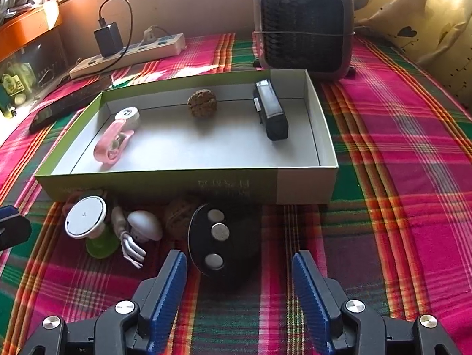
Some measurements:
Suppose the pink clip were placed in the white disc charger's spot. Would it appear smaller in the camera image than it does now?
No
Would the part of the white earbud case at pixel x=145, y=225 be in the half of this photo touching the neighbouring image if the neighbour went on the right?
No
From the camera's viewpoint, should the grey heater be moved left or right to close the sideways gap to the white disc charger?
Left
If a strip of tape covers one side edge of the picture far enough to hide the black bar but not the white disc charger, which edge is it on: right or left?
Right
